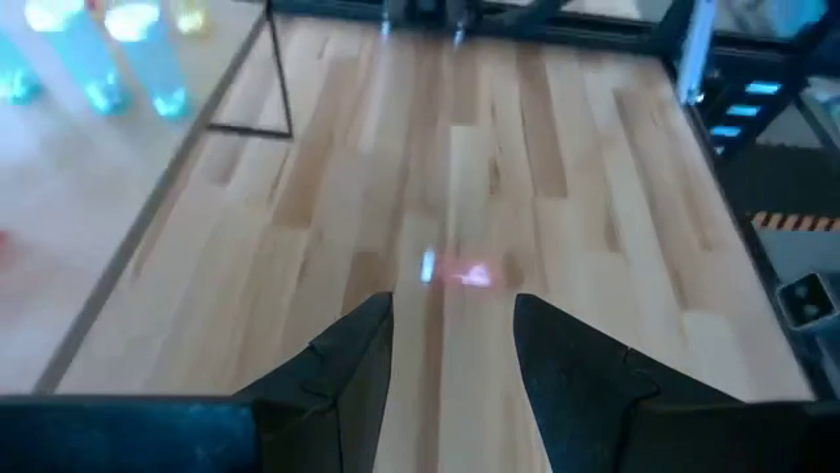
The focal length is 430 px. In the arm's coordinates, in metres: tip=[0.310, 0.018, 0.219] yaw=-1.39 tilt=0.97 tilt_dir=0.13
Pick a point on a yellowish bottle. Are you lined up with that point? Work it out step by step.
Yellowish bottle: pixel (190, 25)
Where the gripper would land if lowered vertically: (410, 460)
Error right in the image: about -0.182 m
Error up in the image: about 0.271 m
Image right, in the arm's axes = (cos(yaw), sin(yaw)) = (cos(-1.39), sin(-1.39)) = (0.180, -0.984)
Image up, in the arm's axes = (-sin(yaw), cos(yaw)) = (0.984, 0.180)
Move = error right * image right + error up * image up = -0.182 * (0.180, -0.984) + 0.271 * (0.984, 0.180) = (0.234, 0.228) m
Goal = tip + move = (0.310, 0.018) + (0.234, 0.228) = (0.544, 0.246) m
Distance to move = sqrt(0.234^2 + 0.228^2) = 0.327 m
Lined up (within 0.02 m)? 0.327 >= 0.02, so no
